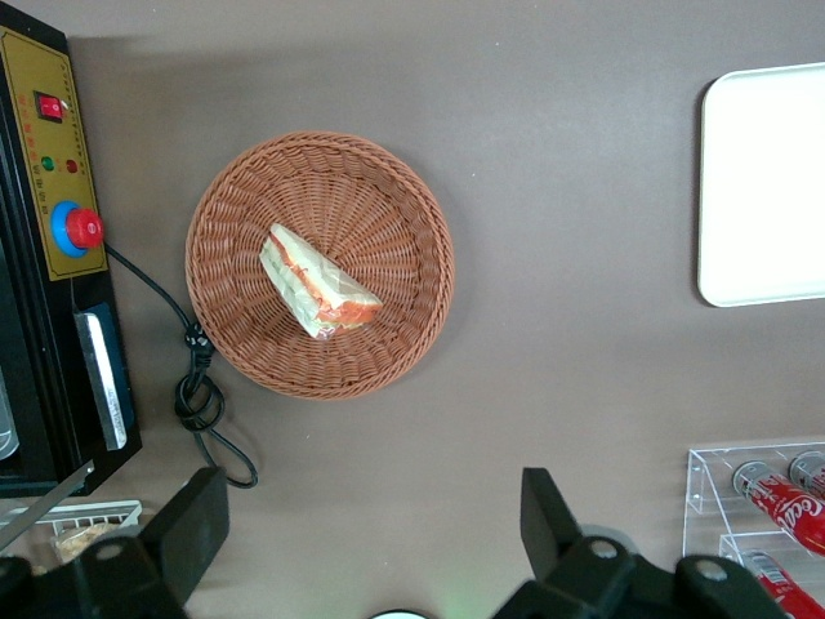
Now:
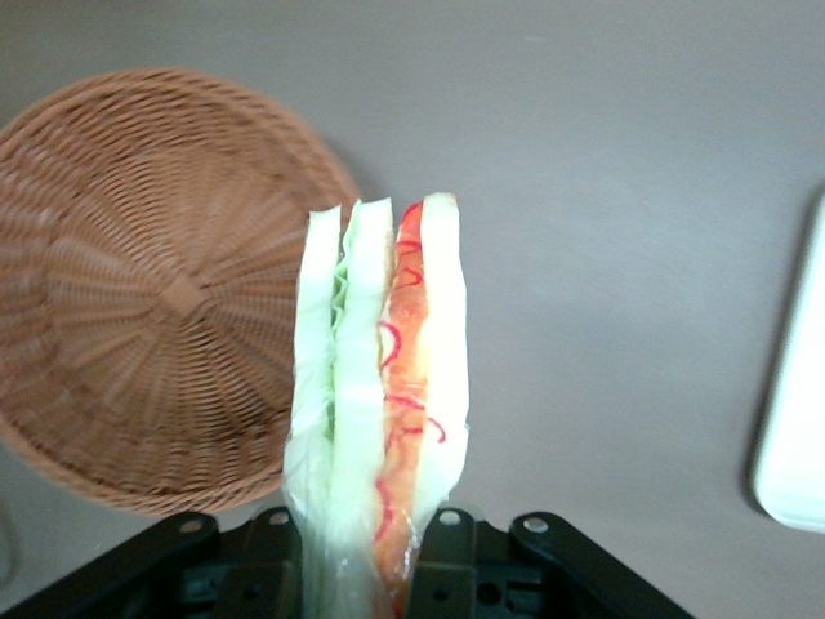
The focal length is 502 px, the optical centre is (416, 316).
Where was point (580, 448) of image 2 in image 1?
[588, 295]
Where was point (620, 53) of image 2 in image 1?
[556, 38]
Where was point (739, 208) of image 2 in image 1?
[653, 118]
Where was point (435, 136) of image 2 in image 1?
[451, 124]
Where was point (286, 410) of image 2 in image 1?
[406, 318]
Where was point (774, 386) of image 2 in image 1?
[700, 225]
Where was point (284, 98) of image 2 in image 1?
[351, 126]
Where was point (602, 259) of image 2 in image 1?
[575, 174]
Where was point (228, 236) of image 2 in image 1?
[343, 222]
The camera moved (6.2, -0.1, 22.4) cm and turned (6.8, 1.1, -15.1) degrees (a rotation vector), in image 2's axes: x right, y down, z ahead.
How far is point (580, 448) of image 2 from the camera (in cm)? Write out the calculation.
Match in image 1: (588, 295)
Lens distortion: small
With the camera's turn undone = (588, 295) rotated by (-6.8, -1.1, 15.1) degrees = (570, 398)
Parallax in y = 398 - 448 = -50 px
Pixels from centre = 398 - 316 = 82 px
Depth = (focal length × move down - pixels from centre × move ahead) / parallax = (502 × (-0.1) - 82 × 22.4) / (-50) = (-50.2 - 1836.8) / (-50) = -1887 / (-50) = 37.7 cm
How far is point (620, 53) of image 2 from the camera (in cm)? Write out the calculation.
Match in image 1: (556, 38)
Lens distortion: small
With the camera's turn undone = (556, 38) rotated by (-6.8, -1.1, 15.1) degrees = (595, 153)
Parallax in y = 153 - 53 = 100 px
Pixels from centre = 153 - 316 = -163 px
Depth = (focal length × move down - pixels from centre × move ahead) / parallax = (502 × (-0.1) - (-163) × 22.4) / 100 = (-50.2 - (-3651.2)) / 100 = 3601 / 100 = 36.0 cm
